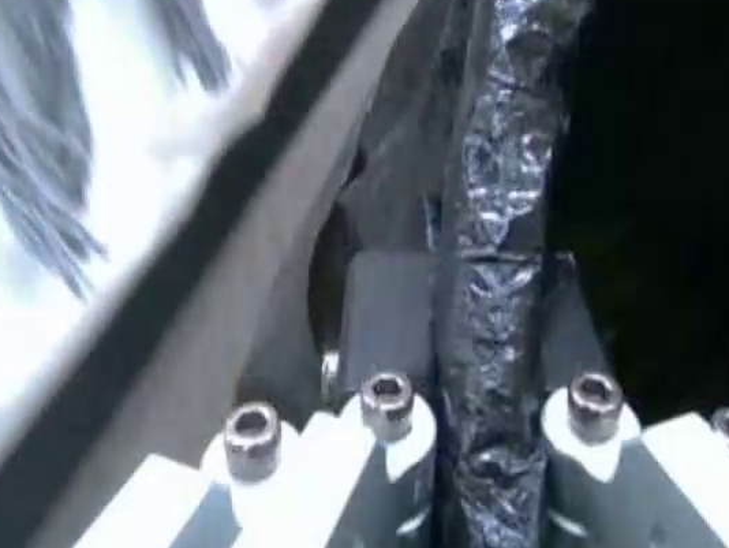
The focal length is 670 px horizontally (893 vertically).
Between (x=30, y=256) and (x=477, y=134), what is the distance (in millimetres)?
198

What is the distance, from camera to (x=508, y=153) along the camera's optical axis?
10.6 centimetres

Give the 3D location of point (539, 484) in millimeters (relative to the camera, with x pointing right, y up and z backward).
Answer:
(26, -23, -96)

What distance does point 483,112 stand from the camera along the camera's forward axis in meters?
0.106

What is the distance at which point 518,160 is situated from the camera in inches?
4.16

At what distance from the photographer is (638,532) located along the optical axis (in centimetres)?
8.4

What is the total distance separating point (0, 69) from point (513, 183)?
0.626 feet

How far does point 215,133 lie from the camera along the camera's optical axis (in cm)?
30.1

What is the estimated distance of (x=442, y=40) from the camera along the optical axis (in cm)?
13.5

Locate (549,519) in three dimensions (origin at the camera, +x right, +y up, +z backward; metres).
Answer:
(0.027, -0.027, -0.097)

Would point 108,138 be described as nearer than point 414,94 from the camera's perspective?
No

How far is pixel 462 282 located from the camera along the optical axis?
0.337 feet

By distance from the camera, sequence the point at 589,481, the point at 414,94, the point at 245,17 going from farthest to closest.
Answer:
the point at 245,17, the point at 414,94, the point at 589,481

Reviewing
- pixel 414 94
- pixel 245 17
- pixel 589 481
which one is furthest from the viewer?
pixel 245 17

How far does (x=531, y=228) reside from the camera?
104mm

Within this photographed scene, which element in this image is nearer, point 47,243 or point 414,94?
point 414,94

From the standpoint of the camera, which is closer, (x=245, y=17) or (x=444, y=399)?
(x=444, y=399)

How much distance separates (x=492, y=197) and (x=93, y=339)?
22.1 cm

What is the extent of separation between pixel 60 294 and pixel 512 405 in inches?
8.29

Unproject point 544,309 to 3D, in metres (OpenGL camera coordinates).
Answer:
(0.030, -0.004, -0.110)

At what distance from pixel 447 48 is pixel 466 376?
0.057 meters

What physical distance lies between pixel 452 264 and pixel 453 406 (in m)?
0.017

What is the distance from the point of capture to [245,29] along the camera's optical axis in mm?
304
